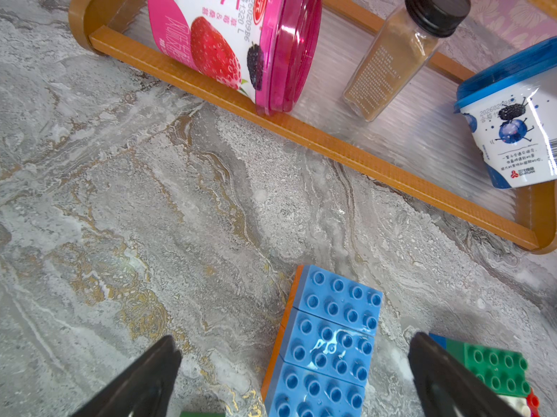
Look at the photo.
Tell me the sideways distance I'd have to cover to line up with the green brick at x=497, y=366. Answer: Right: 169 millimetres
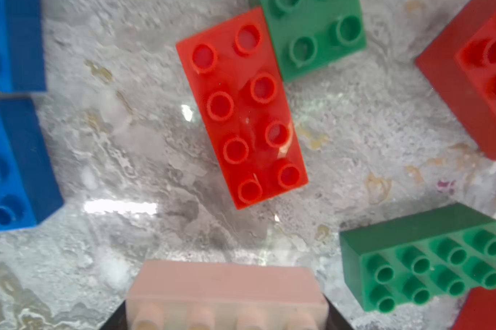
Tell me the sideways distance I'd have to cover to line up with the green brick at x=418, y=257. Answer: Right: 84 millimetres
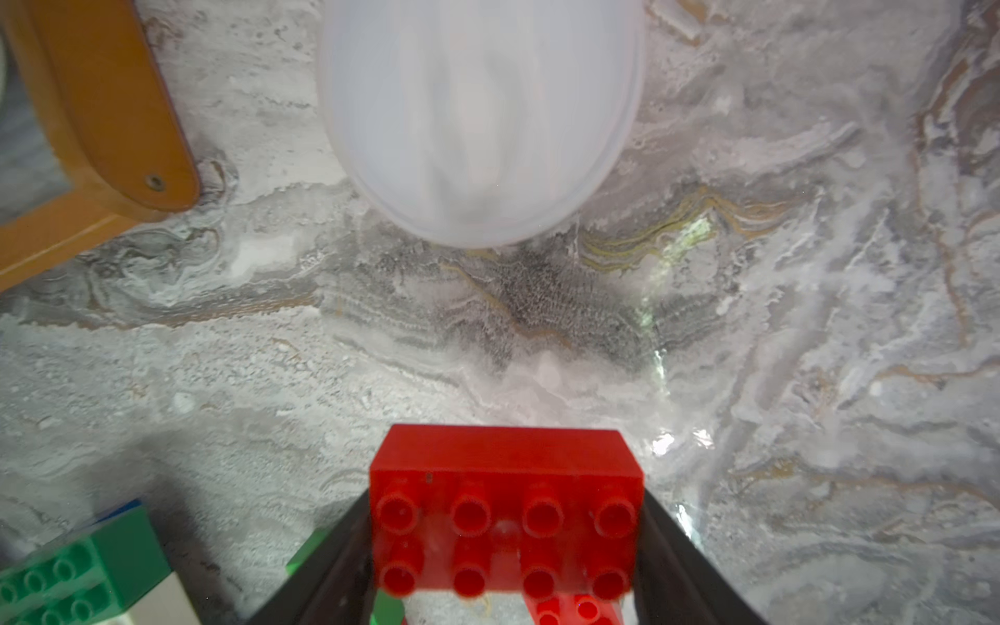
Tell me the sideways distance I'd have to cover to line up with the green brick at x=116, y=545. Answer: Left: 158 millimetres
